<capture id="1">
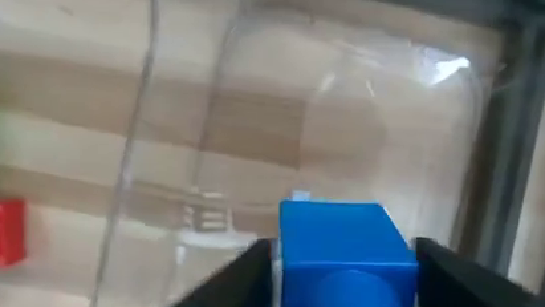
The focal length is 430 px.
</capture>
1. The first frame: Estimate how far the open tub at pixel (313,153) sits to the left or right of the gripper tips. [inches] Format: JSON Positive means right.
{"right_in": -0.3}
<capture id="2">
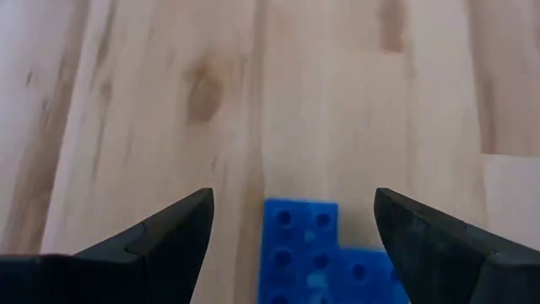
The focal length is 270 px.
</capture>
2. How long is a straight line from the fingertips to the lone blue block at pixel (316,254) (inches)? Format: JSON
{"answer_in": 1.0}
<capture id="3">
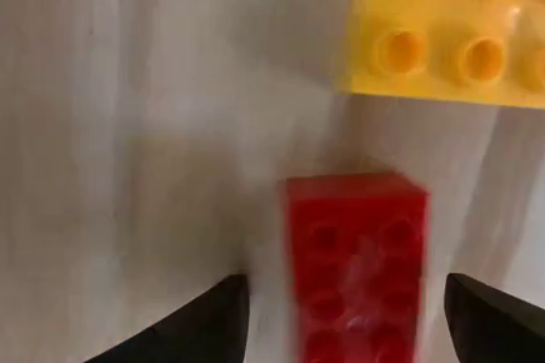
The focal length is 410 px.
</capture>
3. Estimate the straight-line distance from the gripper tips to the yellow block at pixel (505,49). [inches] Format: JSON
{"answer_in": 2.6}
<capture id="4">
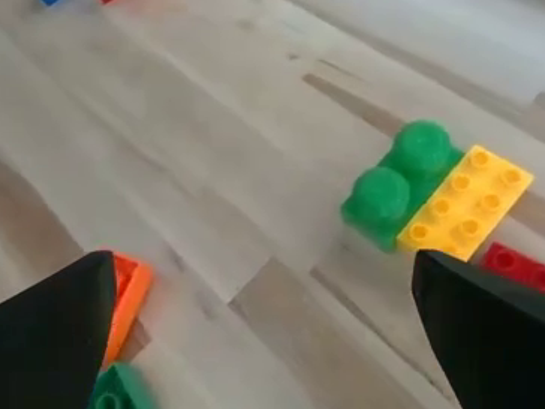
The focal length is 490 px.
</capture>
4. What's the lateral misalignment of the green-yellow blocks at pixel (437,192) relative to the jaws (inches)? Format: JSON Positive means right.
{"right_in": 3.8}
